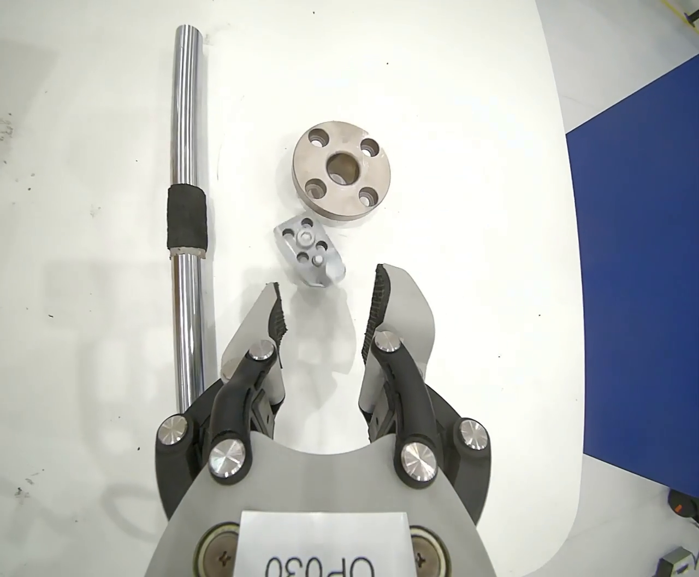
Input: What's the spatial distance between the round metal disc seen at column 341, row 172 and point column 557, row 339?
(A) 204mm
(B) 377mm
Output: (A)
Input: Is the metal rod seen at column 185, row 306 or is point column 262, row 105 the farther one from the camera?
(A) point column 262, row 105
(B) the metal rod seen at column 185, row 306
Output: (A)
Input: From where this photo was taken, how far away is point column 575, row 372?
(A) 195mm
(B) 473mm
(C) 304mm
(D) 125mm
Output: (A)
Input: What's the straight distance from point column 386, row 343 over to the small grey bracket seen at column 308, row 252?
(A) 344mm
(B) 686mm
(C) 172mm
(D) 86mm
Output: (D)
